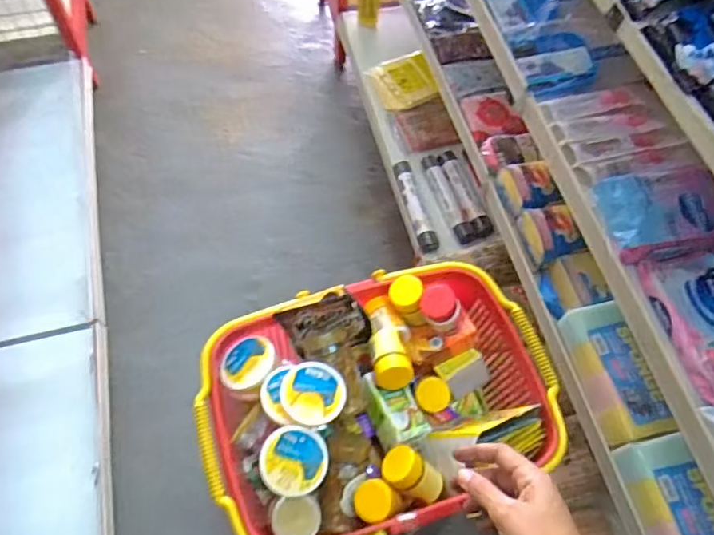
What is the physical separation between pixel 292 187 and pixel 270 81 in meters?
0.475

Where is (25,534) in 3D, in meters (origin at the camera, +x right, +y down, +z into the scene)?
(-0.635, 0.511, 1.015)

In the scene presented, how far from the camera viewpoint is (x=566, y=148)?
815 millimetres

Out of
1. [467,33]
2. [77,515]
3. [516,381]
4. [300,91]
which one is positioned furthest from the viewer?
[300,91]

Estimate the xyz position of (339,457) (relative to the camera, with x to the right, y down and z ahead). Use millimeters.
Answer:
(-21, 227, 648)

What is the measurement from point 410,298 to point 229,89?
141.3cm

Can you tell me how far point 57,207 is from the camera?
4.823 feet

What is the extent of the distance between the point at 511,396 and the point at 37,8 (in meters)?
1.782

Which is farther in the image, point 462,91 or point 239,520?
point 462,91

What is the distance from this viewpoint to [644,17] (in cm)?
63.7

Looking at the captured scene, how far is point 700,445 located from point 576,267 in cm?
36.3

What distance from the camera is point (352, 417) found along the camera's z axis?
2.278 ft

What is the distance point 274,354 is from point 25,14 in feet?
5.224

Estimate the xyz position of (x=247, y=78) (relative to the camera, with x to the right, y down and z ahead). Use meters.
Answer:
(-0.377, -0.652, 1.865)

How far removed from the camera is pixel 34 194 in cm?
147.4

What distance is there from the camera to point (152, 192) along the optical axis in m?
1.712

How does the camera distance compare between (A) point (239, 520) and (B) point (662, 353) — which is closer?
(A) point (239, 520)

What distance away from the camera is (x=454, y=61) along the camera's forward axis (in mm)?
1288

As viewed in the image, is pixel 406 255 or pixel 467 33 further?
pixel 406 255

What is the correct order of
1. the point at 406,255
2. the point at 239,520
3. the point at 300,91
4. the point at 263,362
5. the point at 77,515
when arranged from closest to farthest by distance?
the point at 239,520
the point at 263,362
the point at 77,515
the point at 406,255
the point at 300,91

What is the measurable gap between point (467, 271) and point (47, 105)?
1442 millimetres

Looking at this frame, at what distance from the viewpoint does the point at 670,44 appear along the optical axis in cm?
60.8

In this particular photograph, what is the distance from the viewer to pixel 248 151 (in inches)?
68.31
